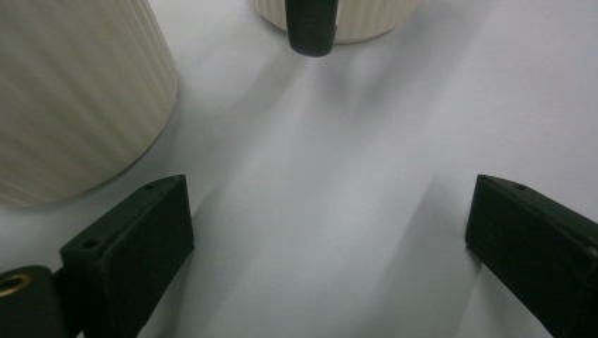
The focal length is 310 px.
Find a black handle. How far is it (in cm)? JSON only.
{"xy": [303, 40], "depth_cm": 8.9}
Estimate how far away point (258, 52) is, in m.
0.14
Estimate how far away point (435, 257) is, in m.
0.10
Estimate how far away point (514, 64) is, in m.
0.14
